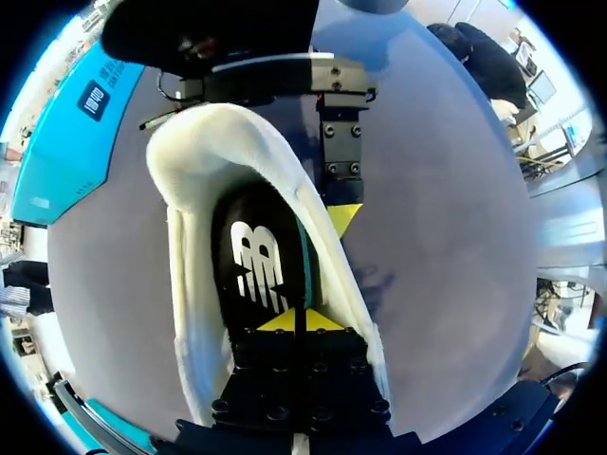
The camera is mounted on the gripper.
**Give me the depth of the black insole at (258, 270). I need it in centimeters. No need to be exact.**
11 centimeters

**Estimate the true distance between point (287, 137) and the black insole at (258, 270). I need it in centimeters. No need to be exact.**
12 centimeters

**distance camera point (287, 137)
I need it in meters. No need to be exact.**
0.17 meters

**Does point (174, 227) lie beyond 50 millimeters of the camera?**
yes

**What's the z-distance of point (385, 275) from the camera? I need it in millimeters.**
156 millimeters

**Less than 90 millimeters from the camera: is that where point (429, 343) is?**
no

